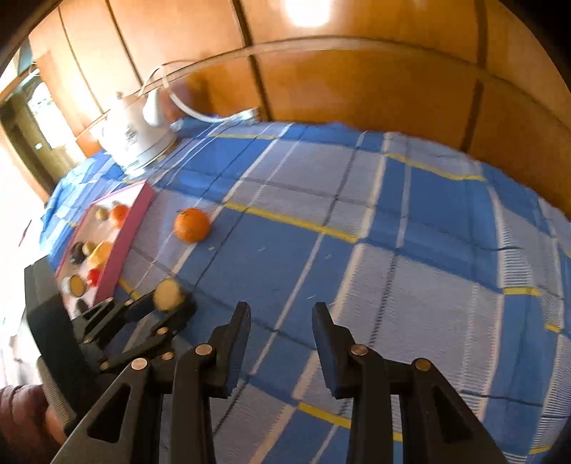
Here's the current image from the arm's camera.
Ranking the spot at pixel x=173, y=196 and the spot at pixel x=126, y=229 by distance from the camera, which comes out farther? the spot at pixel x=173, y=196
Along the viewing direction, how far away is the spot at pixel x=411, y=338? Depth: 14.7 centimeters.
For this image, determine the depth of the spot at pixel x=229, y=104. I'd estimate 40.0 centimeters.
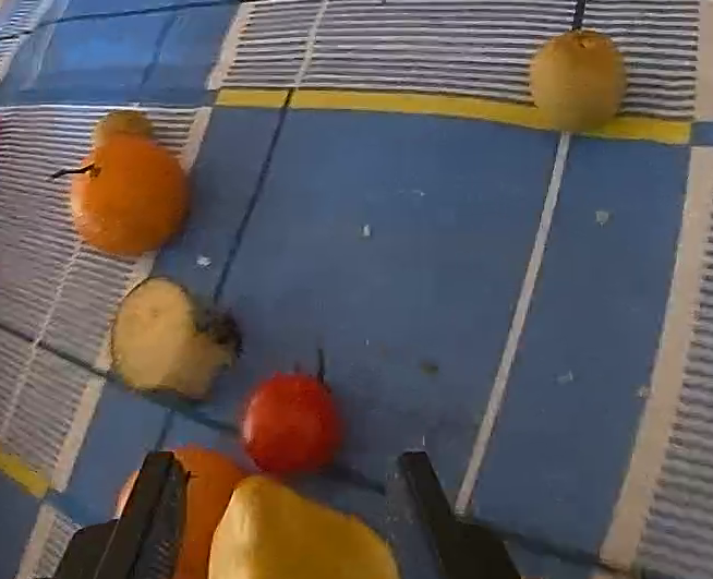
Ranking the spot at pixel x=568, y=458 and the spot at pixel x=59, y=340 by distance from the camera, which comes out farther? the spot at pixel x=59, y=340
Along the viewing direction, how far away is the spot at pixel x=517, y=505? Depth: 14.9 centimeters.
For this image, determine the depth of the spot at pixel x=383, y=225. I'd estimate 19.1 centimeters.
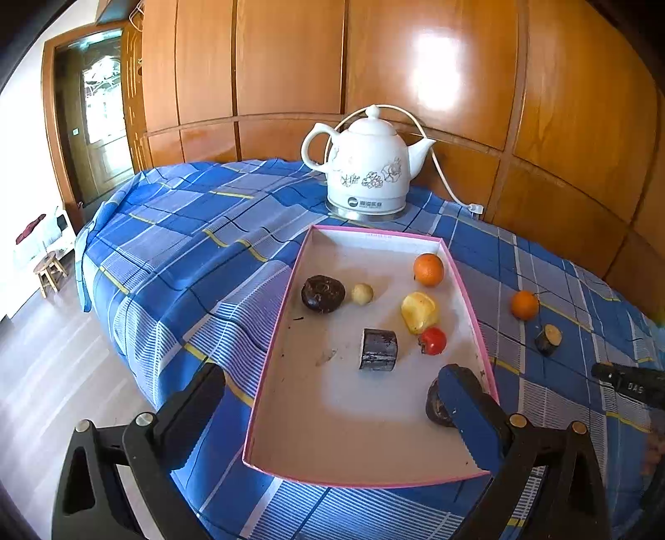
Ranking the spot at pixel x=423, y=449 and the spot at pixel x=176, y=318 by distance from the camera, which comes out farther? the spot at pixel x=176, y=318
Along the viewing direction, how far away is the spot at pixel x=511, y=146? Depth: 36.9 centimeters.
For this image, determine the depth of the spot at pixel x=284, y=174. I'd estimate 61.0 centimeters.
